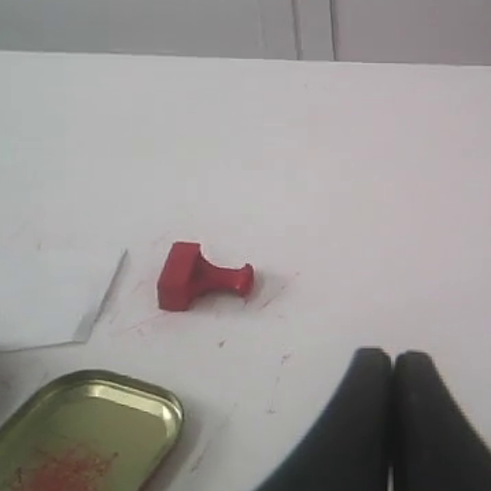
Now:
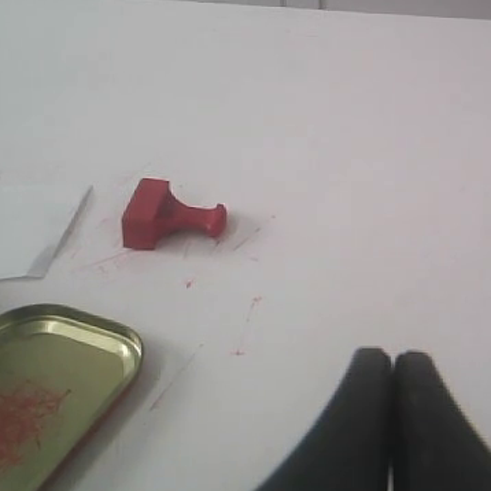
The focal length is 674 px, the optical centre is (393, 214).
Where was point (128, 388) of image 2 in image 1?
[171, 450]
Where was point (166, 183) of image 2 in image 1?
[197, 245]
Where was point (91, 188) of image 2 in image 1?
[126, 252]
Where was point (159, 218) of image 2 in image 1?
[192, 280]
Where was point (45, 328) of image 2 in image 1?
[92, 392]
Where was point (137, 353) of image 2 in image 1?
[178, 415]
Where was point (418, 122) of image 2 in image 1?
[432, 174]
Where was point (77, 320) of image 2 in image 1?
[121, 384]
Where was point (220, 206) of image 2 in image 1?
[247, 266]
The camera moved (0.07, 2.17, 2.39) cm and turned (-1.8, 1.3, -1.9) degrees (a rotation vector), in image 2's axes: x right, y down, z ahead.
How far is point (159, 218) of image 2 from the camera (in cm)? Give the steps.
Same point in image 1: (192, 280)
Lens distortion: small
Without the rotation = (192, 280) rotated by (1.8, -1.3, 1.9) degrees = (174, 252)
Shift in y = 252 − 218 = 34 px
Pixels from centre = 252 − 214 = 38 px
Depth = (focal length × move down − pixels from centre × move ahead) ÷ shift = (674 × 2.17 − 38 × 2.39) ÷ 34 = (1462.58 − 90.82) ÷ 34 = 1371.76 ÷ 34 = 40.3 cm
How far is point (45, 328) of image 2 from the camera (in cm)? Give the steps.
Same point in image 1: (92, 392)
Lens distortion: small
Without the rotation = (92, 392) rotated by (1.8, -1.3, 1.9) degrees = (70, 361)
Shift in y = 361 − 328 = 33 px
Pixels from centre = 361 − 214 = 147 px
Depth = (focal length × move down − pixels from centre × move ahead) ÷ shift = (674 × 2.17 − 147 × 2.39) ÷ 33 = (1462.58 − 351.33) ÷ 33 = 1111.25 ÷ 33 = 33.7 cm
